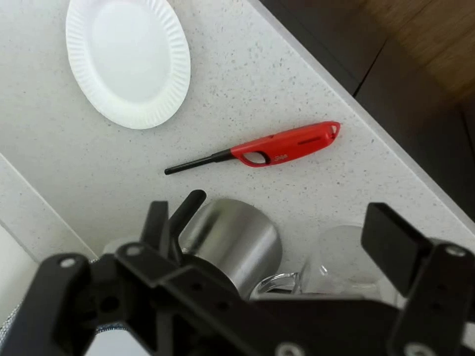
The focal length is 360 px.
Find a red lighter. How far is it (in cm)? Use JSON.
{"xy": [288, 145], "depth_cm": 45.9}
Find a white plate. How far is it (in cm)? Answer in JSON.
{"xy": [129, 55], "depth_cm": 55.3}
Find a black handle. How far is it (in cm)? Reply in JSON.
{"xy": [188, 212], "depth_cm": 49.5}
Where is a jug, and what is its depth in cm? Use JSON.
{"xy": [337, 262], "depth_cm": 53.1}
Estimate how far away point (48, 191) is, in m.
0.836
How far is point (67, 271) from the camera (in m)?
0.103
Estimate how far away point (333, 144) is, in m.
0.460
